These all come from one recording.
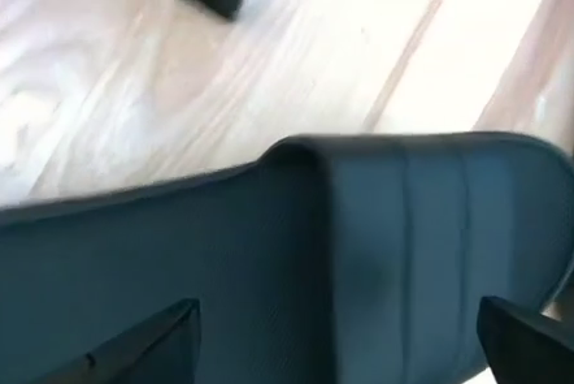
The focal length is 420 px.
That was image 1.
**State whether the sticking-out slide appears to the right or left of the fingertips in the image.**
Left.

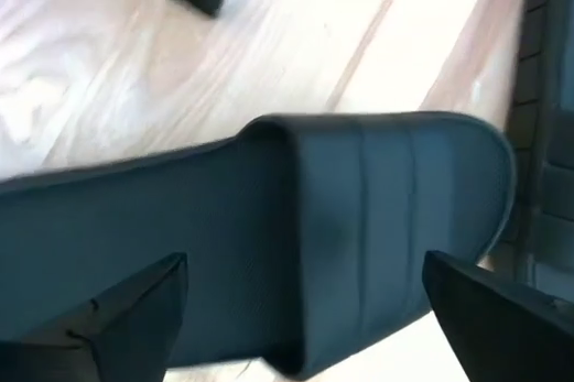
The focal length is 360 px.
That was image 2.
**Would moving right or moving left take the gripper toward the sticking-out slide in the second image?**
Left.

